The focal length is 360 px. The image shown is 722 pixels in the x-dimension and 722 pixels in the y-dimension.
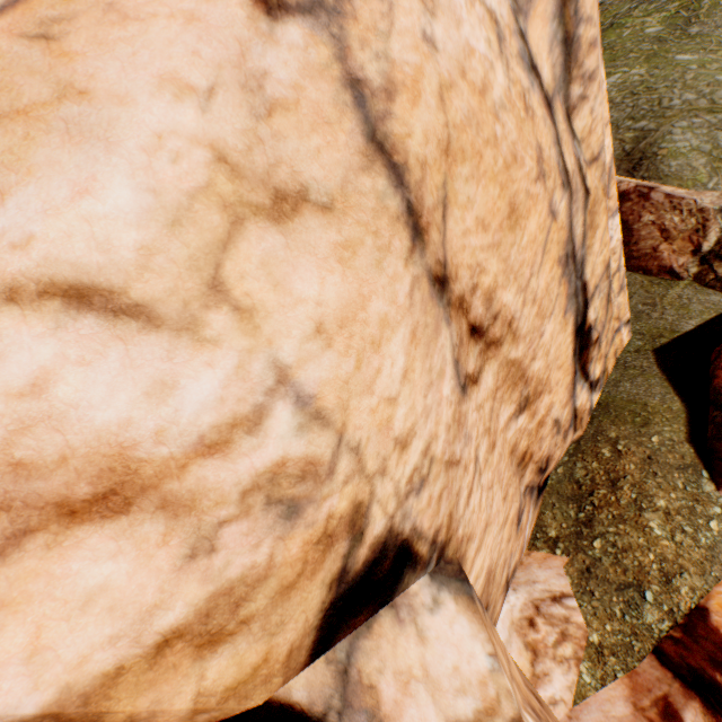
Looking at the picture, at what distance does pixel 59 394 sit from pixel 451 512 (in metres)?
3.48

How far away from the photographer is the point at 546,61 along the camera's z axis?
4984 mm

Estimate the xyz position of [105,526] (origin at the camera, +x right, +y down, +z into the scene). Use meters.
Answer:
(-1.11, 0.72, 1.58)

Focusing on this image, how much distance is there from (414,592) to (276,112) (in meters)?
4.23

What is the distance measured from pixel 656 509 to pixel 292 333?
9478 mm

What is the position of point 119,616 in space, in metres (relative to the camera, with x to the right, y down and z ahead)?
(-1.06, 1.12, 1.59)

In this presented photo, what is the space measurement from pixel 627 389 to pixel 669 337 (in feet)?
8.18

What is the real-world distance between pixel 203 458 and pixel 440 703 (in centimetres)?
339

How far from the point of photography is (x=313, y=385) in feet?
7.15

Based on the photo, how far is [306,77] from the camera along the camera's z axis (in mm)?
2238

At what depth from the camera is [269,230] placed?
6.77ft

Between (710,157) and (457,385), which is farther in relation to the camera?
(710,157)

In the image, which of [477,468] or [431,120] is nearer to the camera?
[431,120]

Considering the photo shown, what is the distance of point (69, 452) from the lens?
1517 mm

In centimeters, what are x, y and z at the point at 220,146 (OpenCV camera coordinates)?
(-75, -114, 192)

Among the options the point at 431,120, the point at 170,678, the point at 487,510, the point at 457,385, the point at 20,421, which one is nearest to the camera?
the point at 20,421

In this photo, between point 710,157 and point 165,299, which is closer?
point 165,299

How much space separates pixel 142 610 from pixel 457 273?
11.3 feet

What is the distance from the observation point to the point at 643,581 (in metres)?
7.03

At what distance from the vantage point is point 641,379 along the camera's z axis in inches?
418

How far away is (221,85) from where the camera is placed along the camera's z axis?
6.35ft

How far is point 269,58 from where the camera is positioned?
2100mm

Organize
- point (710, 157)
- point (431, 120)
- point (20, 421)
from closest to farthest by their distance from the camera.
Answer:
point (20, 421)
point (431, 120)
point (710, 157)
